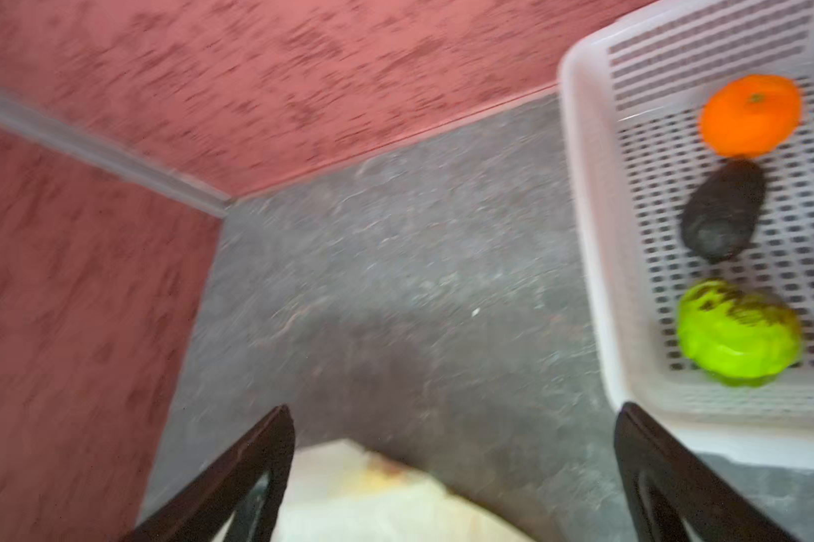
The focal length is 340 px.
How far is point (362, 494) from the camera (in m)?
0.376
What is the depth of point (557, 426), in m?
0.338
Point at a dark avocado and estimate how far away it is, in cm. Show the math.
Location: (720, 213)
Endpoints: (697, 254), (755, 164)
Span in pixels = sqrt((755 - 697)^2 + (254 - 164)^2) = 107 px
True span ≈ 8.8 cm
Depth = focal length * true span / span in pixels = 340 * 8.8 / 107 = 28.0 cm
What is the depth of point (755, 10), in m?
0.308
